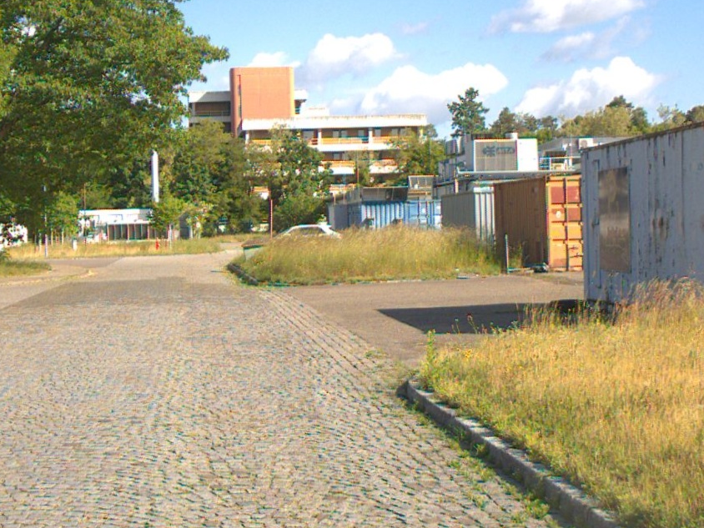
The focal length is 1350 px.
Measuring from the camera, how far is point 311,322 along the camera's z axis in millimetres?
22209

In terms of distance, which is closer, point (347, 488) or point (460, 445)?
point (347, 488)

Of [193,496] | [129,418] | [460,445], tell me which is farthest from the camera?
[129,418]

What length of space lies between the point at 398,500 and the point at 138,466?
1796 mm

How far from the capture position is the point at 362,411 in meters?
11.6

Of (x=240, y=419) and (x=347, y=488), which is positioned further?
(x=240, y=419)

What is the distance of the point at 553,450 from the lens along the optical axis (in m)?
8.53

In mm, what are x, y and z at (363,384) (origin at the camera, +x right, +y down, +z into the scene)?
(106, 1157, 13680)

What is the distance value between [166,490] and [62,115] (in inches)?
2182

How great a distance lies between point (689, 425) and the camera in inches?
321

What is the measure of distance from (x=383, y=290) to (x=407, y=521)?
23.4 m

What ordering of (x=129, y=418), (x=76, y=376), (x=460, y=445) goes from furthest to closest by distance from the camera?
1. (x=76, y=376)
2. (x=129, y=418)
3. (x=460, y=445)

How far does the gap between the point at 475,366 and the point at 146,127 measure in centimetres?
4409

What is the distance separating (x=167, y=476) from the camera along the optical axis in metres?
8.28

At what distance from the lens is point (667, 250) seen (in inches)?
753

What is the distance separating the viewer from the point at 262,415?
11.2 meters

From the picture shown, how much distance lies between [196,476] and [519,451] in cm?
216

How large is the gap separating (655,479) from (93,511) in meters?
3.01

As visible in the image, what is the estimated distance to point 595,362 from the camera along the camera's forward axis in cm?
1165

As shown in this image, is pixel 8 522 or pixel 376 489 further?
pixel 376 489

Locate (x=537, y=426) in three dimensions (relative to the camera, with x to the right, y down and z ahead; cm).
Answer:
(122, 103, 908)

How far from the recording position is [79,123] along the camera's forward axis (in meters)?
56.4

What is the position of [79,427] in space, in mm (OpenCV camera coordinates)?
(-2114, 1210, 10362)
